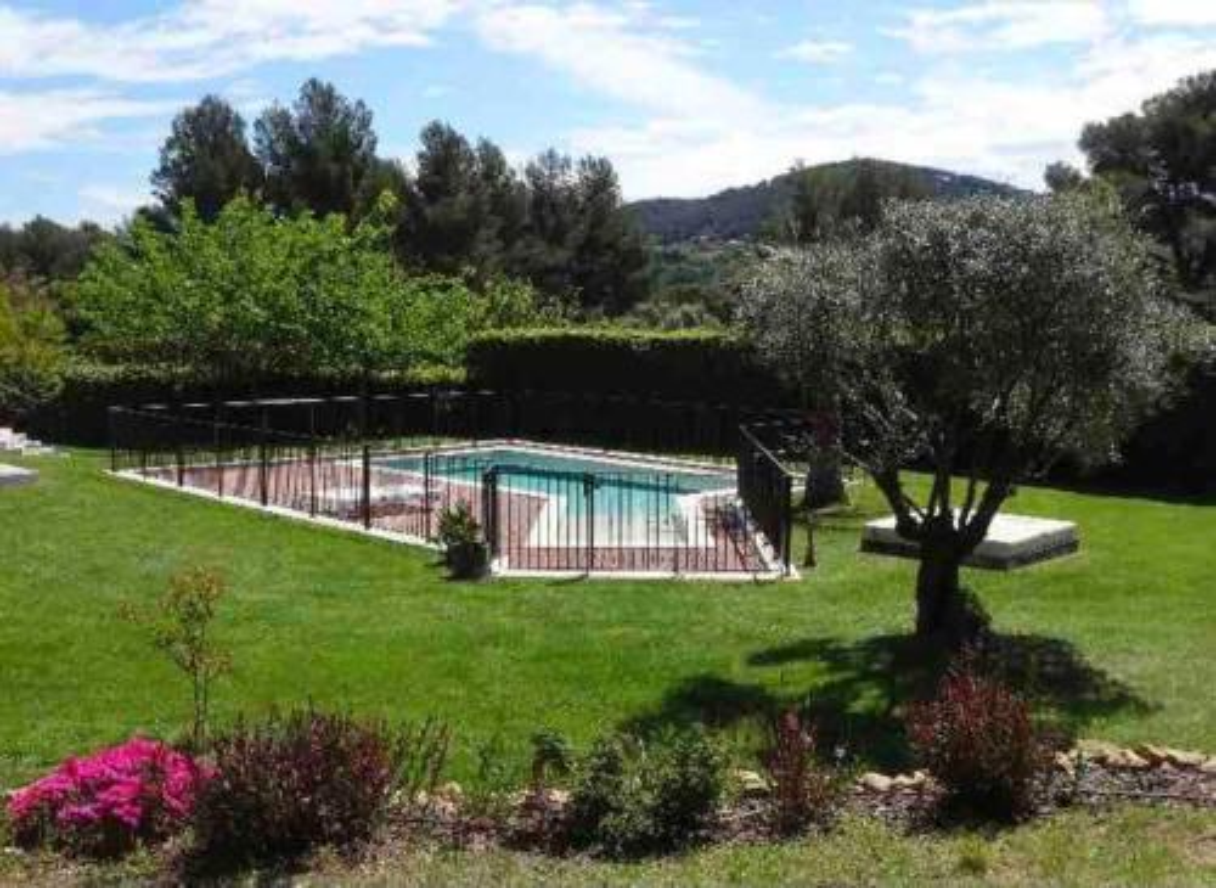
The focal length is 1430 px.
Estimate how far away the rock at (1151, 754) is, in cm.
683.8
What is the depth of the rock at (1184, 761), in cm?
681.6
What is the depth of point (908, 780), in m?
6.453
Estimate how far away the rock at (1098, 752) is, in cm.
694.5
